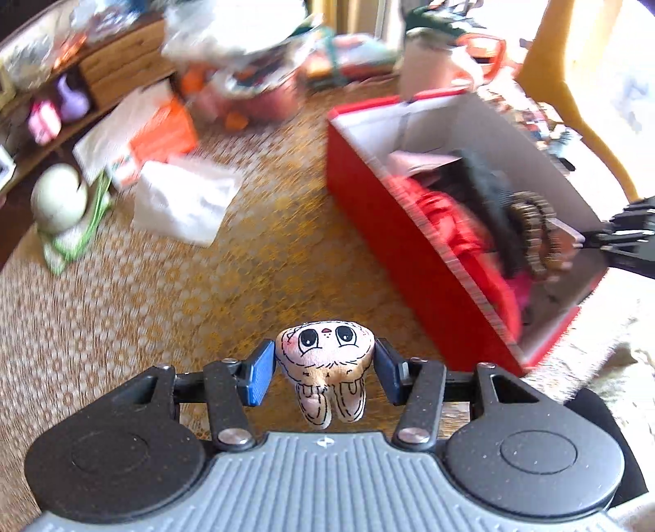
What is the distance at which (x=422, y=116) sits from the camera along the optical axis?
32.0cm

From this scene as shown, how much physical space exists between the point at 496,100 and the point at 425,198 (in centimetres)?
43.8

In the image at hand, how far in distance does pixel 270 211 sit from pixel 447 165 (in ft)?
0.647

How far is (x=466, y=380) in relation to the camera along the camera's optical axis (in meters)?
0.089

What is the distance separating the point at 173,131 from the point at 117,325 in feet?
0.820

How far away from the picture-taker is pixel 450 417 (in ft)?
0.790

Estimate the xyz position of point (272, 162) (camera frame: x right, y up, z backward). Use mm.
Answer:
(-67, 142, -374)

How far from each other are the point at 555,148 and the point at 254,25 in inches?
20.44

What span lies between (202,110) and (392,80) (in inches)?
13.60

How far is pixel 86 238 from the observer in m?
0.310

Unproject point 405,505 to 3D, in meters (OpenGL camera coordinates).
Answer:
(0.014, -0.040, -0.040)

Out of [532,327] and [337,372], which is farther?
[532,327]

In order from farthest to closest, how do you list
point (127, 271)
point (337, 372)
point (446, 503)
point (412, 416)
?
point (127, 271)
point (337, 372)
point (412, 416)
point (446, 503)

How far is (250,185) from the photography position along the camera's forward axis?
13.96 inches

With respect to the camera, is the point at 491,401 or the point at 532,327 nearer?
the point at 491,401

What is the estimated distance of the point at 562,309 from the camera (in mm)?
228

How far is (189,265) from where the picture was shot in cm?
30.6

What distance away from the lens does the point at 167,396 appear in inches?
2.83

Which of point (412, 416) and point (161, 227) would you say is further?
point (161, 227)

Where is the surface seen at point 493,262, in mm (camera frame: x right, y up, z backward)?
(128, 8, -207)

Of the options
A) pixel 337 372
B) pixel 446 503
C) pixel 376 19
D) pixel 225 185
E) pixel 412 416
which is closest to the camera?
pixel 446 503

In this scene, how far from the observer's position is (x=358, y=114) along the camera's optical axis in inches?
10.91

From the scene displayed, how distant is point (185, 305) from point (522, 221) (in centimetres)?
32.0
